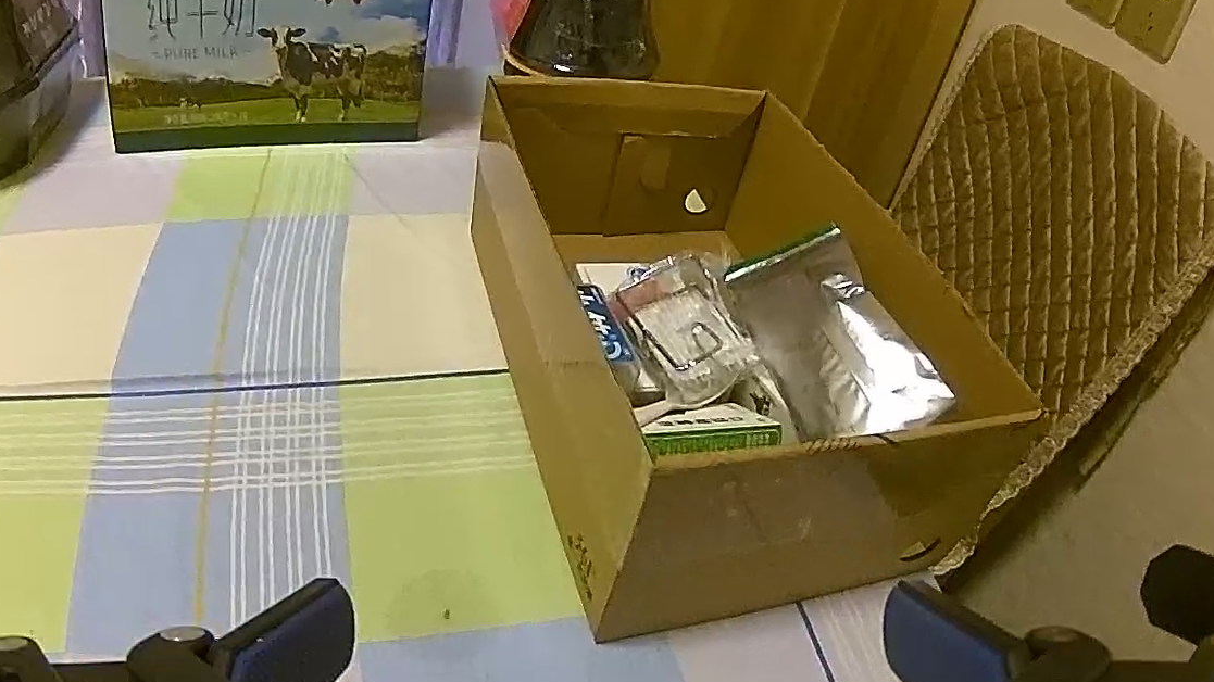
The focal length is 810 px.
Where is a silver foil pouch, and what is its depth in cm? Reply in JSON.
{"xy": [838, 352], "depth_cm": 43.3}
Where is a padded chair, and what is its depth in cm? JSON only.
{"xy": [1061, 222], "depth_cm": 77.3}
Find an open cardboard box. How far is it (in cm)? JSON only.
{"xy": [800, 515], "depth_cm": 33.9}
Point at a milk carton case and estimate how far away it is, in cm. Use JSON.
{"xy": [267, 26], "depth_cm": 54.7}
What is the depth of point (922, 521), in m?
0.390
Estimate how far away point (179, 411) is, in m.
0.416
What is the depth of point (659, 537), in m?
0.317
